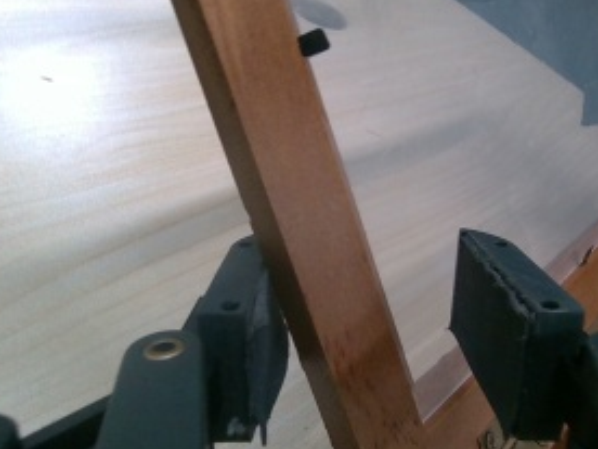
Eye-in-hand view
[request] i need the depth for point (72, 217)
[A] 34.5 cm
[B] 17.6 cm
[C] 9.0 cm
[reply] [B]
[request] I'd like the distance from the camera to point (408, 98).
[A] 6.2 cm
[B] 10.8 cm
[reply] [B]
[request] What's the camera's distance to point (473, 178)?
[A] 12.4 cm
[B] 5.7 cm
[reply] [A]
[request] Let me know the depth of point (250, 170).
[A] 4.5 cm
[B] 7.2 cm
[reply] [B]
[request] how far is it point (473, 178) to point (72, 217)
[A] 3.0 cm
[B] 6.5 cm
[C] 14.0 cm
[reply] [C]
